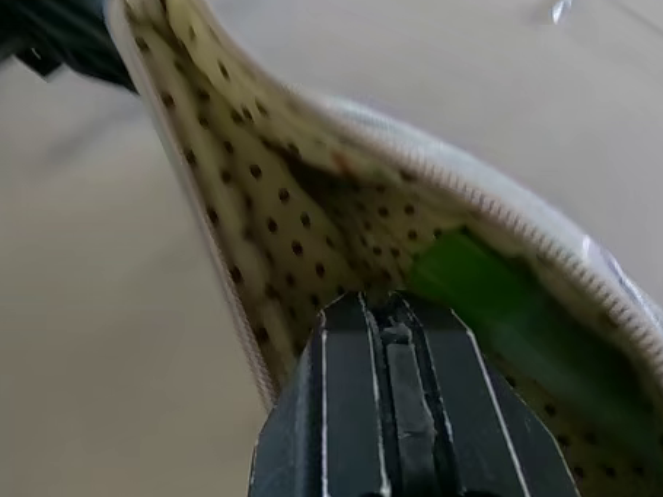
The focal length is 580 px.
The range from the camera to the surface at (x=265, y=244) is 0.117 m.
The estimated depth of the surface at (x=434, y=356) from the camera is 0.073 m.
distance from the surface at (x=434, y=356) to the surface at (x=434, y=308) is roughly 0.016 m
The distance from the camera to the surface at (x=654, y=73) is 0.245 m.
